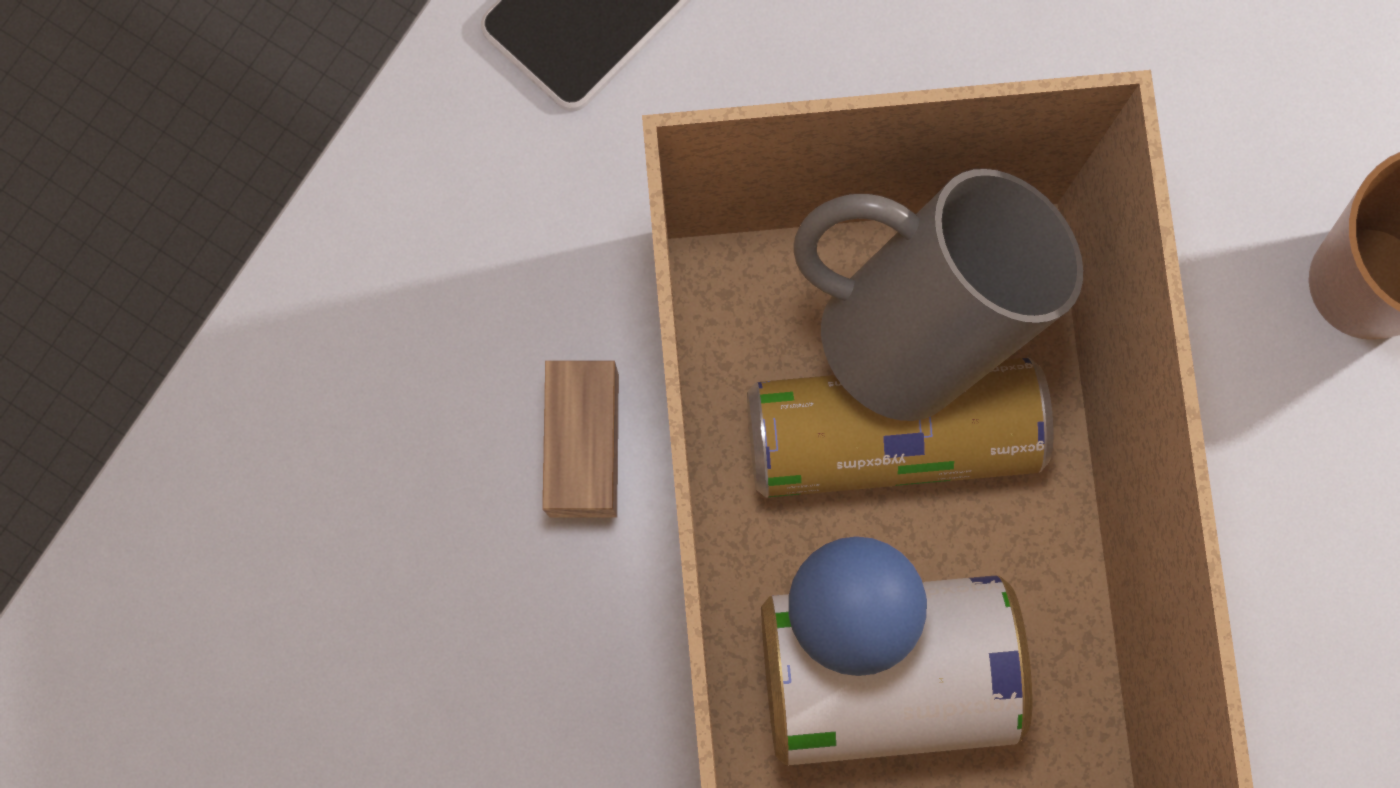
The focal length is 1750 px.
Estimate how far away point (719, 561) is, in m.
0.819
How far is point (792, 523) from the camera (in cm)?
82.2
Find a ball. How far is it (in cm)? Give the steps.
Position in the image: (857, 606)
Opposite edges: (808, 557), (906, 655)
Apparent size = sqrt((906 - 808)^2 + (655 - 557)^2) = 139 px
Physical size: about 5.5 cm
Depth = focal length * physical size / apparent size = 1750 * 5.5 / 139 = 69.2 cm
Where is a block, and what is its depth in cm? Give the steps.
Position in the image: (580, 439)
Opposite edges: (579, 516), (581, 361)
Apparent size = sqrt((581 - 579)^2 + (516 - 361)^2) = 155 px
Physical size: about 7.1 cm
Depth = focal length * physical size / apparent size = 1750 * 7.1 / 155 = 80.2 cm
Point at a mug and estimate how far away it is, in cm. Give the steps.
Position in the image: (920, 300)
Opposite edges: (821, 326), (1077, 246)
Apparent size = sqrt((1077 - 821)^2 + (326 - 246)^2) = 268 px
Physical size: about 11.4 cm
Depth = focal length * physical size / apparent size = 1750 * 11.4 / 268 = 74.4 cm
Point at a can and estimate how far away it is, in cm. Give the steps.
Position in the image: (884, 451)
Opposite edges: (750, 440), (1051, 413)
Apparent size = sqrt((1051 - 750)^2 + (440 - 413)^2) = 302 px
Physical size: about 13.4 cm
Depth = focal length * physical size / apparent size = 1750 * 13.4 / 302 = 77.6 cm
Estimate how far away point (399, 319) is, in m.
0.844
